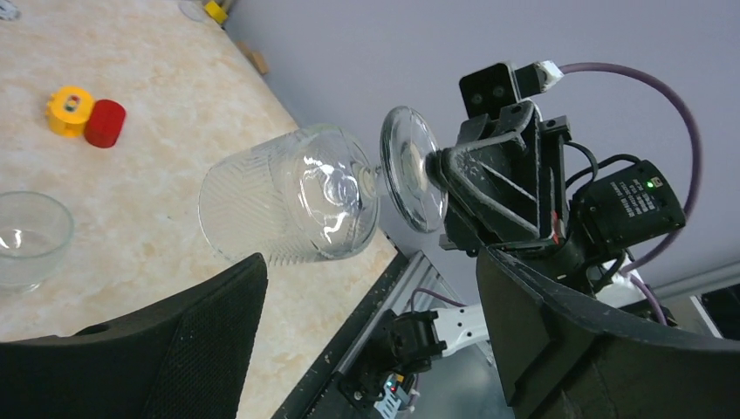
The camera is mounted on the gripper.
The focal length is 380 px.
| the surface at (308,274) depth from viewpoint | 65.9 cm. |
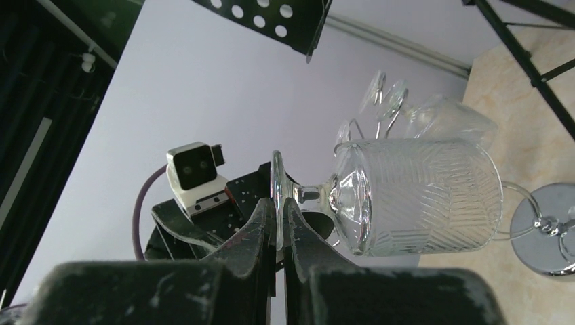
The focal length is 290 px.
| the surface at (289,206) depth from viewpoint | 12.8 cm. |
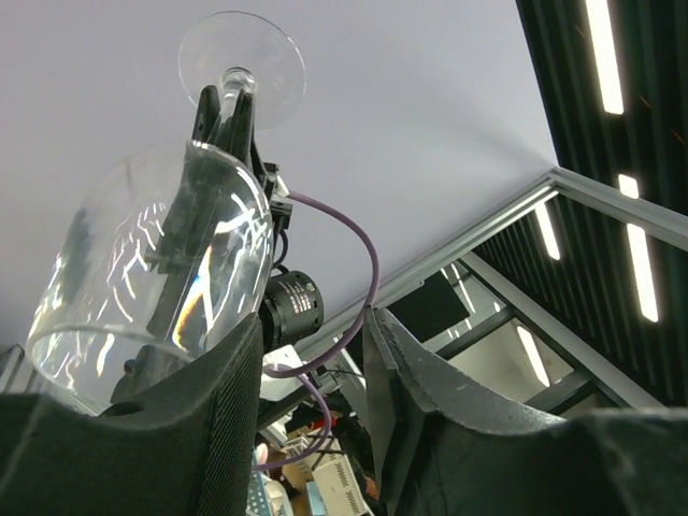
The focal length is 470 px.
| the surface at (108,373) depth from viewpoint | 12.1 cm. |
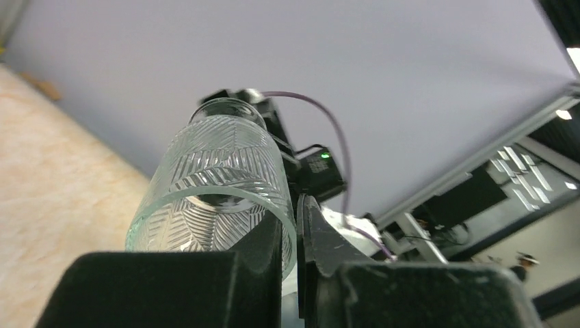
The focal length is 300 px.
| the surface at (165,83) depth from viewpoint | 73.9 cm. |
